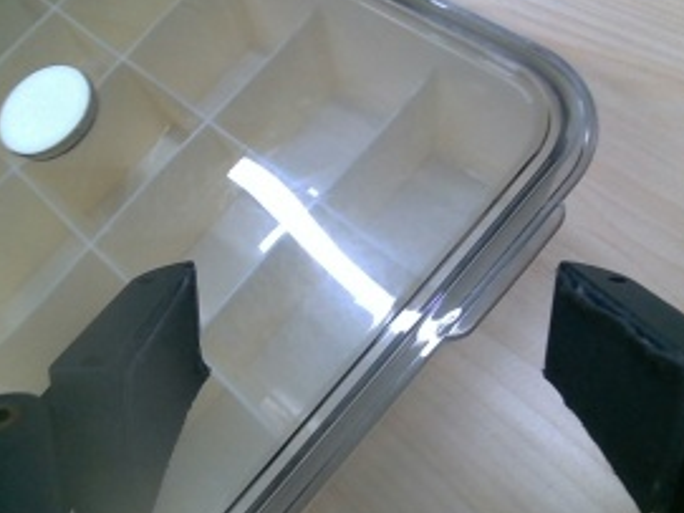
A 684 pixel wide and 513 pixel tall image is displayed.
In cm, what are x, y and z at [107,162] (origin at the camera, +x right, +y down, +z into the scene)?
(-10.9, -4.3, 25.1)

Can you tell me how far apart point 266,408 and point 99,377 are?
150 millimetres

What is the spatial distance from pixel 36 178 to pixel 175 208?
0.062 m

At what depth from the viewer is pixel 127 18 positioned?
0.908 ft

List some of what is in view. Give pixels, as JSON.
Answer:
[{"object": "lid", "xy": [172, 150]}]

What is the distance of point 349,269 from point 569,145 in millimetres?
105

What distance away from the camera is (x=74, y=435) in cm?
6.7

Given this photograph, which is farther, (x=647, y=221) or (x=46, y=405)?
(x=647, y=221)

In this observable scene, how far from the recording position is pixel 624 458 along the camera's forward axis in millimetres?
79

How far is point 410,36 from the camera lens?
0.621ft

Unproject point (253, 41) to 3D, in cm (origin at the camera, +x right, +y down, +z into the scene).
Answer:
(-4.4, -10.6, 26.9)

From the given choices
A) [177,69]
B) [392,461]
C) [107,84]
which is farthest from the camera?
[177,69]

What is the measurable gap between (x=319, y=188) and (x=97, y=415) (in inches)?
7.08

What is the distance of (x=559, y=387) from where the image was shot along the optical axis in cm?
9.4

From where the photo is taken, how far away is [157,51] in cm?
23.7

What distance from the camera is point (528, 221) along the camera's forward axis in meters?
0.132

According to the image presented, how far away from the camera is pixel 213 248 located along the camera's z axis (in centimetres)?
23.9

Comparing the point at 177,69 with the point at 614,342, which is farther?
the point at 177,69
